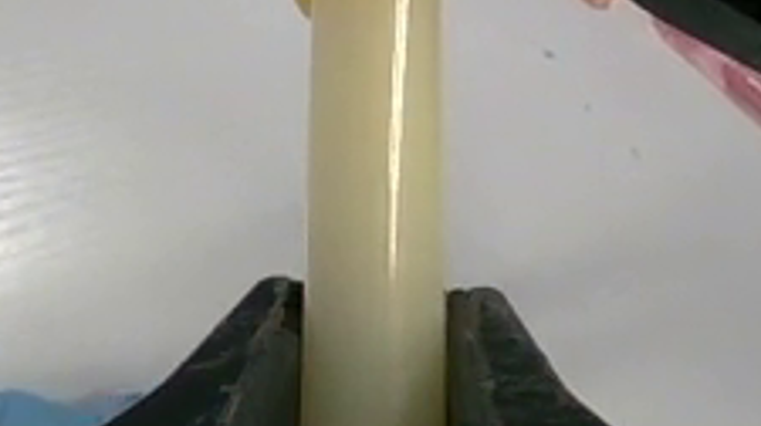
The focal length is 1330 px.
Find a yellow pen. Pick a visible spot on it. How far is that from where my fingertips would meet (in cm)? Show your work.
Where the fingertips would meet: at (380, 309), depth ~ 14.9 cm
Yellow pen: at (370, 180), depth ~ 13.6 cm
Ahead = object depth - fingertip depth = 13.6 - 14.9 = -1.3 cm
Right of the fingertips ~ -0.1 cm
Down from the fingertips ~ -1.5 cm
Straight-line distance = sqrt(ahead**2 + right**2 + down**2) = sqrt((-1.3)**2 + (-0.1)**2 + (-1.5)**2) = 2.0 cm
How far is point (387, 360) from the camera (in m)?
0.127
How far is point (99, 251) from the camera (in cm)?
29.9
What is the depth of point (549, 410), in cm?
10.2
